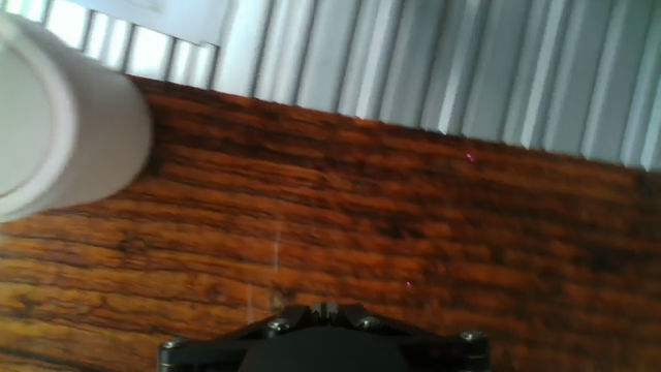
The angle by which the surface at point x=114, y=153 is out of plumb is 3 deg.
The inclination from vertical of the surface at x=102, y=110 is 0 deg.
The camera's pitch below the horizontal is 88 deg.
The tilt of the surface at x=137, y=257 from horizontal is 0 deg.
